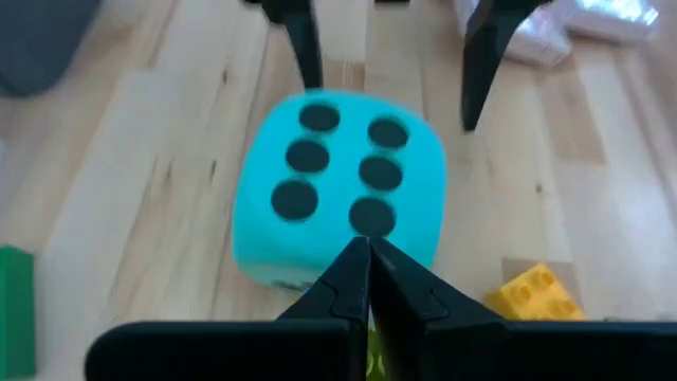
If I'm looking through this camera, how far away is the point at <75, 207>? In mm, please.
around 199 mm
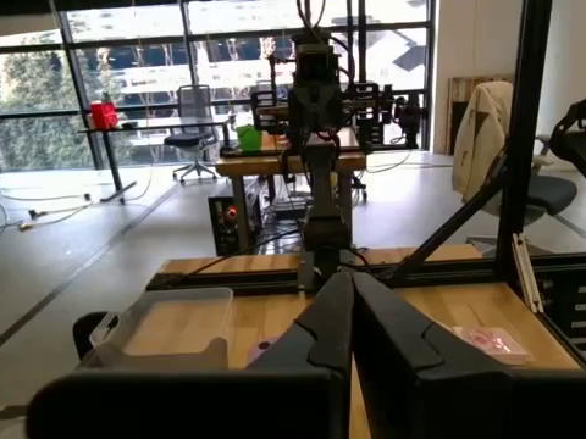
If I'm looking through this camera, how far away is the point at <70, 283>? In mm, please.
around 2699 mm
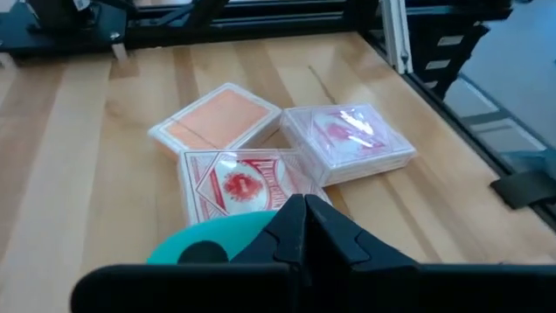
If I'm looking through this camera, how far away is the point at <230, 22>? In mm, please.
around 348 mm
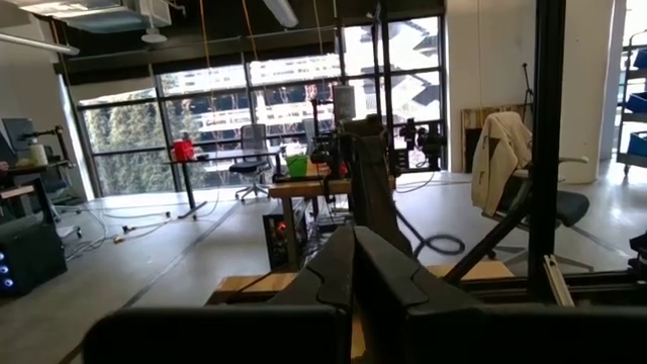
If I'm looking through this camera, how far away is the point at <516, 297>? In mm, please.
around 681 mm
